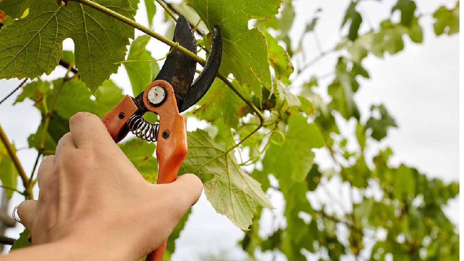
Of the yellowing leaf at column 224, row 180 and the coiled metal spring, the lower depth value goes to the coiled metal spring.
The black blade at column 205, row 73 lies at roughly 48 cm from the camera.
